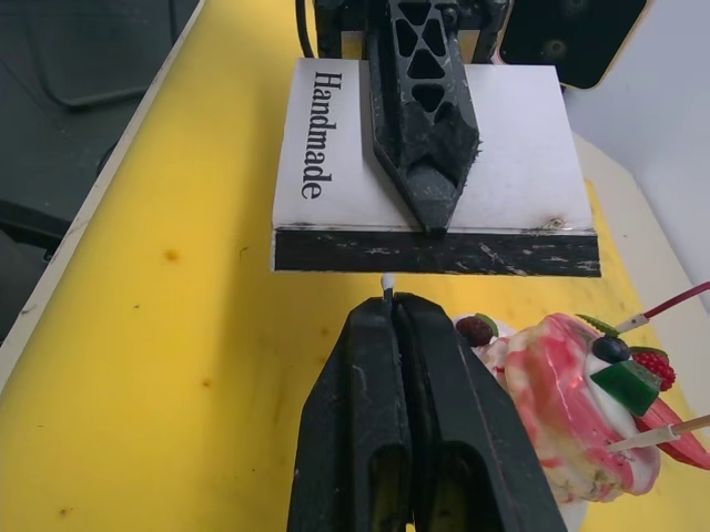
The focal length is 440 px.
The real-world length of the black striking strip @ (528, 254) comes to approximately 0.082m.
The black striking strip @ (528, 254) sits 0.108m from the camera.
